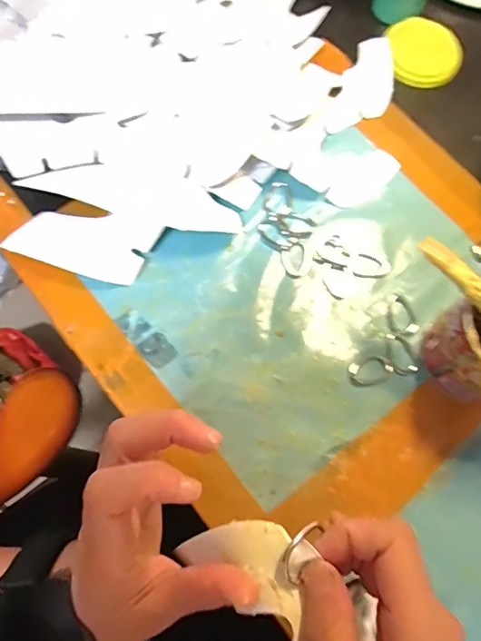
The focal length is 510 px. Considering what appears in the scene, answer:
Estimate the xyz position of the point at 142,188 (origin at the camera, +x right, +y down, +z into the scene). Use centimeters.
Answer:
(-6.9, -9.3, 35.5)

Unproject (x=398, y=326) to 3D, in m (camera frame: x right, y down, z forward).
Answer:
(0.112, 0.004, 0.356)

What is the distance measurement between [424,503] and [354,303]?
0.140 meters

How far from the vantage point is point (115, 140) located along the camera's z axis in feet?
1.176

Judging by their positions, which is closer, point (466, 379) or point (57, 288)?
point (466, 379)

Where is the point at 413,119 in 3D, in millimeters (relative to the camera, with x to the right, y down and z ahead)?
(140, -163, 410)

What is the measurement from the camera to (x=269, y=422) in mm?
335

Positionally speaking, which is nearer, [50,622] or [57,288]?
[50,622]

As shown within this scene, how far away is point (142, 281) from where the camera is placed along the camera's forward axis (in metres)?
0.362

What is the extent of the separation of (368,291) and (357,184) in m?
0.085

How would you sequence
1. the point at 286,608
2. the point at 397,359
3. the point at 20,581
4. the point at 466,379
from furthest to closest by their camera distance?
the point at 397,359 → the point at 466,379 → the point at 20,581 → the point at 286,608

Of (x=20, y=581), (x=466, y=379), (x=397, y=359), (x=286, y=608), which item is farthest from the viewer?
(x=397, y=359)

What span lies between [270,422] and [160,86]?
24.8 centimetres

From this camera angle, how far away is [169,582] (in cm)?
23.1

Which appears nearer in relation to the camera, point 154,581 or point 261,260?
point 154,581

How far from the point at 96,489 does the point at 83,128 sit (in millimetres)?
269

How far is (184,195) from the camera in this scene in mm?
353

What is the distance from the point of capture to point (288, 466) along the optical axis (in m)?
0.329

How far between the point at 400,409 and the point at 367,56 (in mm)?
277

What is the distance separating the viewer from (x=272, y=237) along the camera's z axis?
1.230ft

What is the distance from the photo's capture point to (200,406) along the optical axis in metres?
0.336

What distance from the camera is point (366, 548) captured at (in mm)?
214

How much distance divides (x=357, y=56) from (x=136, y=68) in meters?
0.175
